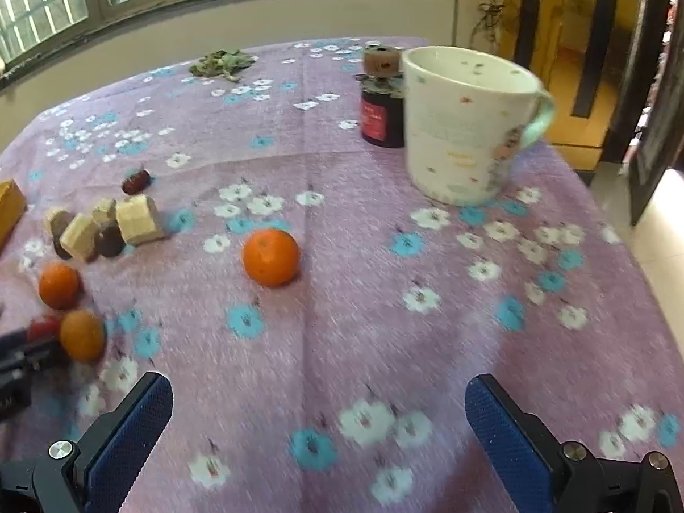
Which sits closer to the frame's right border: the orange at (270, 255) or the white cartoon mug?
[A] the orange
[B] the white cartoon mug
[B] the white cartoon mug
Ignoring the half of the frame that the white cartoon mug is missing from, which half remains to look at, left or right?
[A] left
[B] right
[B] right
